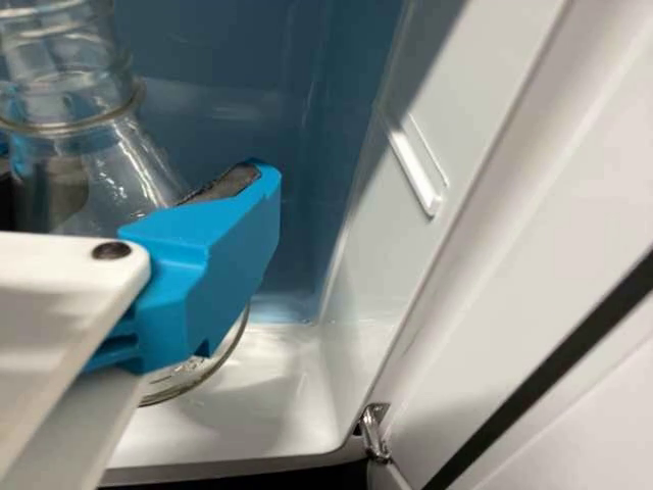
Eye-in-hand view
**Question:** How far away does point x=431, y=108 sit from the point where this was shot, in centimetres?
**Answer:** Roughly 14.3 cm.

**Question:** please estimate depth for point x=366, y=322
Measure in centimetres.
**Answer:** Roughly 19.8 cm.

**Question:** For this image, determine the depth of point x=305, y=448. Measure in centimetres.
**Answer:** Roughly 23.4 cm.

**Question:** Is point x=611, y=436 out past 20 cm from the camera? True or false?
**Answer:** False.

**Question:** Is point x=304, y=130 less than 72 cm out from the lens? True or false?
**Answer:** True.

